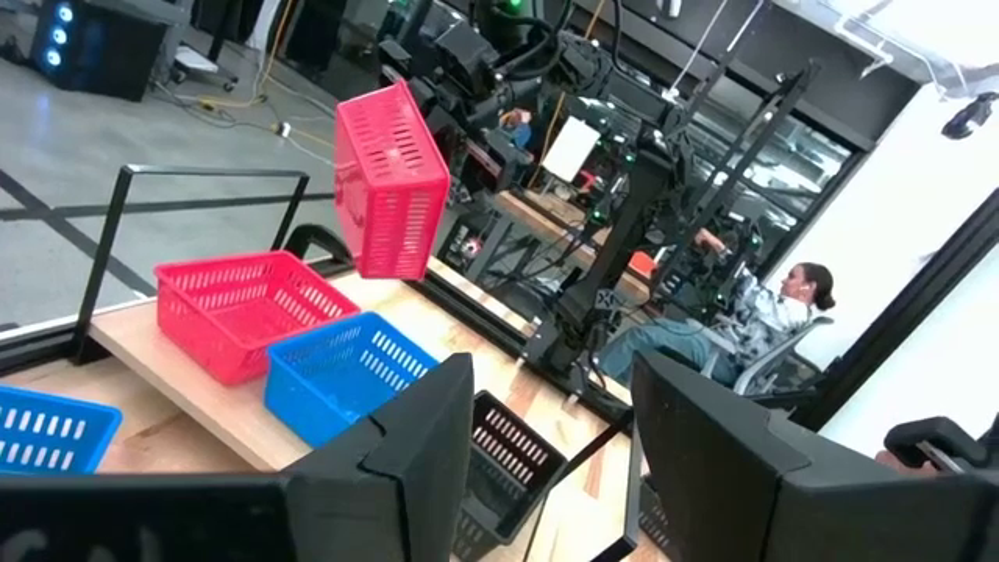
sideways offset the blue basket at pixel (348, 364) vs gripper 171 millimetres left or so.
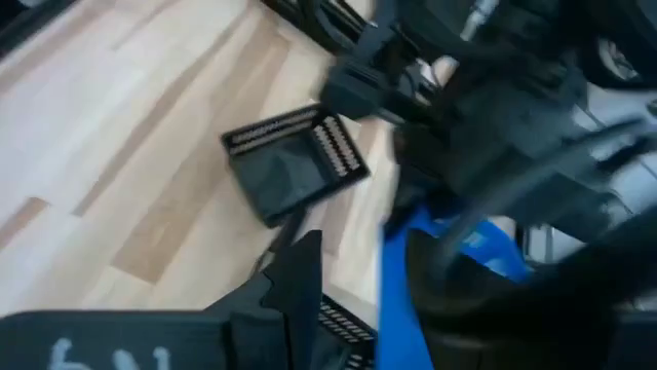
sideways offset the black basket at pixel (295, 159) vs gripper 59 millimetres left or so.
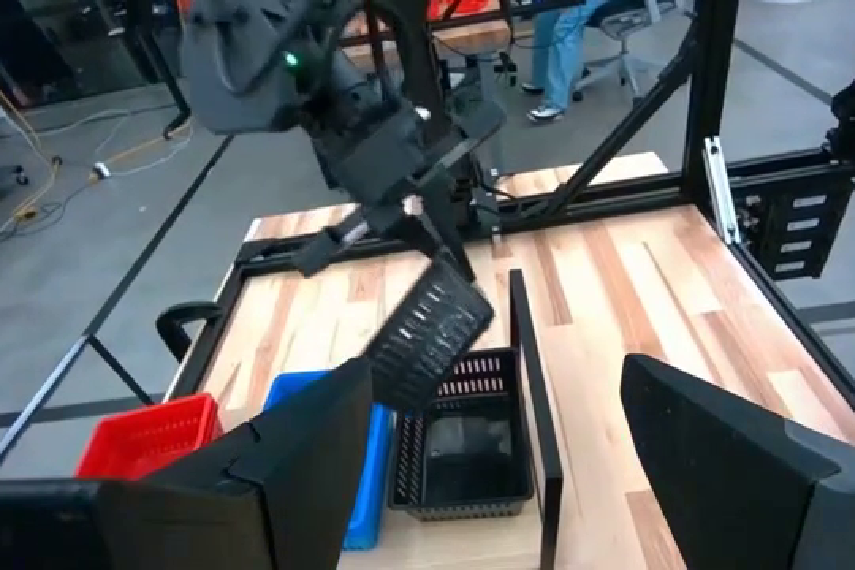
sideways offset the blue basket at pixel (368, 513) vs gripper 74 millimetres left or so.
